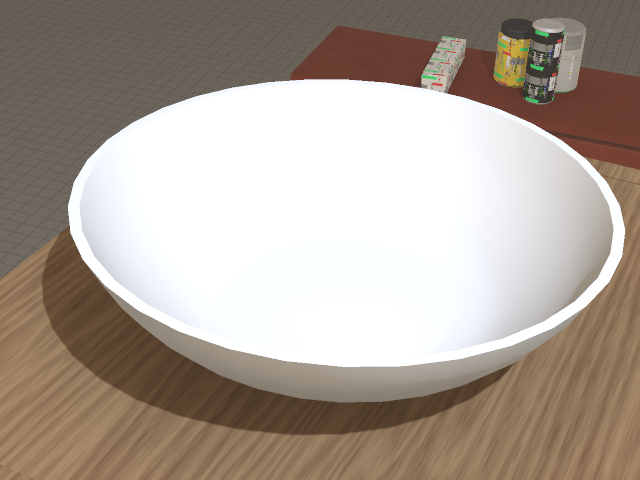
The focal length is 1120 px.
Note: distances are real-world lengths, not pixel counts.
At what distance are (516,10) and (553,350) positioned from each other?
3.600 metres

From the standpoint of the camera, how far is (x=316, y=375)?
0.824 ft

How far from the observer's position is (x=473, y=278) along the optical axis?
0.338 metres

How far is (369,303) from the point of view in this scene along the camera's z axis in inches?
12.91

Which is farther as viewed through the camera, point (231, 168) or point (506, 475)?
point (231, 168)

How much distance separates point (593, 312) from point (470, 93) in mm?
1599

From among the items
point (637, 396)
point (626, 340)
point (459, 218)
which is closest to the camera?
point (637, 396)

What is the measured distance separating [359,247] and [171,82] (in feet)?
9.580

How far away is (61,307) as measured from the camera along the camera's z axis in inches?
12.91

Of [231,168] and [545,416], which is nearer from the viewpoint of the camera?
[545,416]

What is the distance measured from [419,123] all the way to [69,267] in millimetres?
121

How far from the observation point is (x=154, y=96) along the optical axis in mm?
3124

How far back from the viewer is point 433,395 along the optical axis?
0.301 metres

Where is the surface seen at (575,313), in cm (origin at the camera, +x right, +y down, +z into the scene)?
(6.0, 1.7, 26.6)

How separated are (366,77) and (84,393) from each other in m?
1.683

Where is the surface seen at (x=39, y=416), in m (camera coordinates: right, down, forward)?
(-0.072, 0.045, 0.288)

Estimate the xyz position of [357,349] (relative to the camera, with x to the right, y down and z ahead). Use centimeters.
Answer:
(1.0, 3.0, 31.0)

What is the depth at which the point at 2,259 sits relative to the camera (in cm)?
242.1

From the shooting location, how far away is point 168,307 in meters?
0.310

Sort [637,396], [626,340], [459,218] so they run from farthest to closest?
[459,218] → [626,340] → [637,396]

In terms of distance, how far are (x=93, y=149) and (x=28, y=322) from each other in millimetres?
2591

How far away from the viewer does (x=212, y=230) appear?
348 millimetres

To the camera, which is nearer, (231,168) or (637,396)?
(637,396)
